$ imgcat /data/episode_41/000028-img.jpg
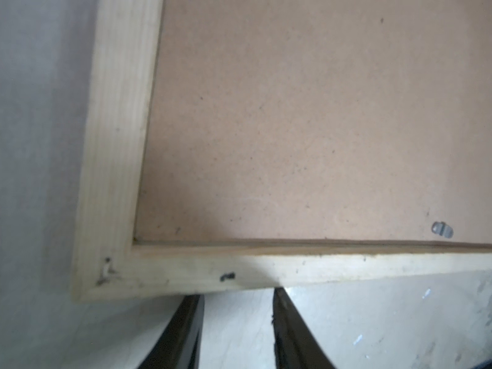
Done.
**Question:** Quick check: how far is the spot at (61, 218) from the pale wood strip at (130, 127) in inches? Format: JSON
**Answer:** {"answer_in": 1.5}

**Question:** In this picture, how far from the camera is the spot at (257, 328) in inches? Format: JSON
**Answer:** {"answer_in": 4.4}

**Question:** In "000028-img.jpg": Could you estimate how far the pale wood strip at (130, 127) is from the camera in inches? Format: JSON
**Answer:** {"answer_in": 2.4}

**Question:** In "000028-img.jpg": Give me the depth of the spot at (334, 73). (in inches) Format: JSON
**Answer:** {"answer_in": 3.9}

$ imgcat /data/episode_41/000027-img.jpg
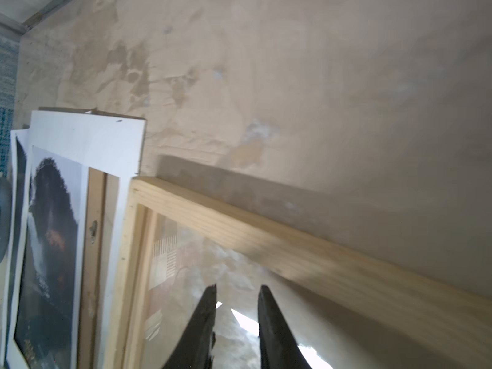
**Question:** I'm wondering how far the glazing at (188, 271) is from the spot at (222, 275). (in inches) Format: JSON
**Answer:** {"answer_in": 1.1}

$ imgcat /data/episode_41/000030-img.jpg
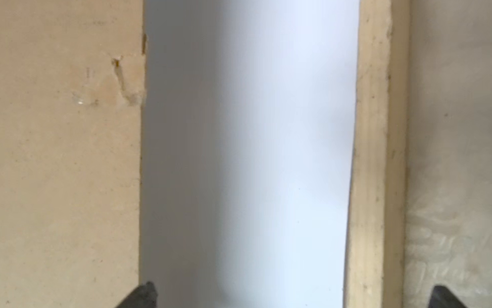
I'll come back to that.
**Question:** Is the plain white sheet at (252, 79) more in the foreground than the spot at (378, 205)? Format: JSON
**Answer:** {"answer": false}

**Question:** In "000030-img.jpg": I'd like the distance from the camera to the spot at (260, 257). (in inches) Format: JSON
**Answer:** {"answer_in": 7.7}

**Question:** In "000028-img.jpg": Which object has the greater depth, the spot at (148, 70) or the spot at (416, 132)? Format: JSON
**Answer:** {"answer": "spot at (416, 132)"}

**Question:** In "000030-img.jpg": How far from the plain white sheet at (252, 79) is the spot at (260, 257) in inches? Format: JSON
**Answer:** {"answer_in": 3.7}

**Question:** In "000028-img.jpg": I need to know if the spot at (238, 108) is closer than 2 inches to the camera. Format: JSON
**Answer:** {"answer": false}

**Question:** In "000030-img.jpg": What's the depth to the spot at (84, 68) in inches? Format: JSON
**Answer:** {"answer_in": 6.0}

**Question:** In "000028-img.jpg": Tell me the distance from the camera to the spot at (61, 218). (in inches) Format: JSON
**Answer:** {"answer_in": 2.7}

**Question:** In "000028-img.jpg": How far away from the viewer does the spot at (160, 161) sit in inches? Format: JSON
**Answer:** {"answer_in": 2.9}

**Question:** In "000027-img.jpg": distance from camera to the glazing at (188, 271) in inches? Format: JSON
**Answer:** {"answer_in": 5.5}

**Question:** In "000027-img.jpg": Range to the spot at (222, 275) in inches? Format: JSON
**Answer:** {"answer_in": 4.9}

